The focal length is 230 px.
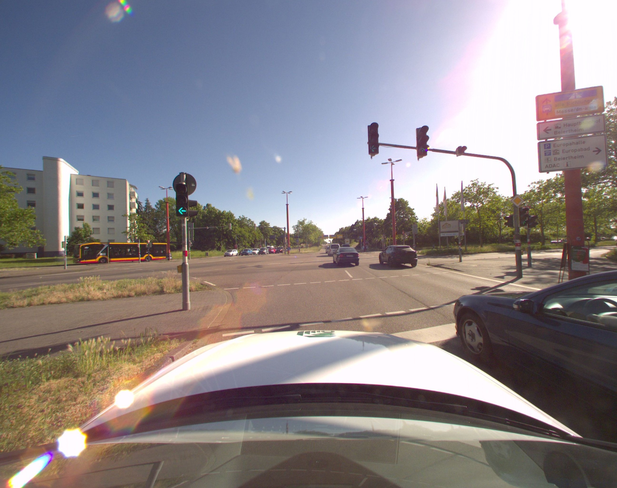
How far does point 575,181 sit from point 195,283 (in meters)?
33.2

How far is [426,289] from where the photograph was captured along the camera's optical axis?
7.90 m

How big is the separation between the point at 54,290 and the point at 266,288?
772 centimetres

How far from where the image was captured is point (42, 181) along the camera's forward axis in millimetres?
49637

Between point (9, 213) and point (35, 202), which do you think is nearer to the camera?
point (9, 213)

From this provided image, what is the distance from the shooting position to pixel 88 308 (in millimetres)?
6417

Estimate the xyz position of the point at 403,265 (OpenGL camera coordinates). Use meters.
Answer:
(6.51, -1.63, -16.61)

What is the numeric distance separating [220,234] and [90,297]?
57977 millimetres

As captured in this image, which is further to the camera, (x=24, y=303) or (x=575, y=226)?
(x=575, y=226)

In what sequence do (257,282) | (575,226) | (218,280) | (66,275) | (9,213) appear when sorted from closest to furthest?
(257,282) → (218,280) → (66,275) → (9,213) → (575,226)

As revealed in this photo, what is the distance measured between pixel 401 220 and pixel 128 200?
71.7 meters

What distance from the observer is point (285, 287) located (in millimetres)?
9031

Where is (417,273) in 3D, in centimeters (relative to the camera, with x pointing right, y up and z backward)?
(558, -162, -1227)

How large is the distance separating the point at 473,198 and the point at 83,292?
138 feet

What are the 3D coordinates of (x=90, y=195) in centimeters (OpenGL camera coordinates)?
(-5158, 1083, -5352)

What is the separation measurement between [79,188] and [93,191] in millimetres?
2376

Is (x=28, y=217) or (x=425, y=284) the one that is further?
(x=28, y=217)

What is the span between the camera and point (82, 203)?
52781mm

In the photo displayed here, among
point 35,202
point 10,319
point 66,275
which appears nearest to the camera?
point 10,319

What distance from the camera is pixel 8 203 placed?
38751 millimetres

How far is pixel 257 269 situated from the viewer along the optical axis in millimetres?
16262

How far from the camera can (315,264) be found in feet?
63.2

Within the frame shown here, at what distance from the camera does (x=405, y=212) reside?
61.8 meters
